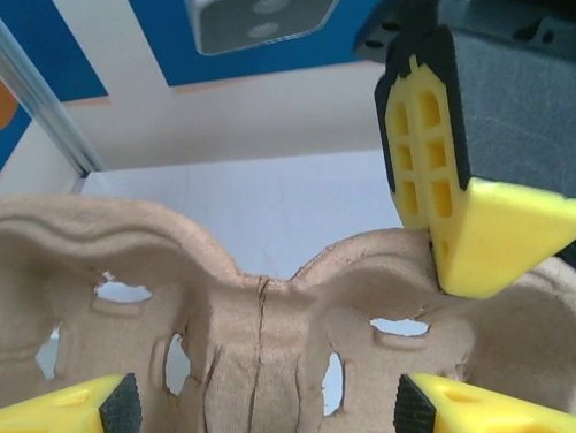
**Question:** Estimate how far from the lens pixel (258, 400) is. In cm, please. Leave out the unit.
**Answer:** 12.1

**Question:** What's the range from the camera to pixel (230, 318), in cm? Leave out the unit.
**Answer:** 12.7

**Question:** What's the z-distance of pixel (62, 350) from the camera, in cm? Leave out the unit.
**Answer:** 16.0

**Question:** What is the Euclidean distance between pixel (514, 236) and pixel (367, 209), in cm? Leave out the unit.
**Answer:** 53.7

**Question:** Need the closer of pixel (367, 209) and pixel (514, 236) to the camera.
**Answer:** pixel (514, 236)

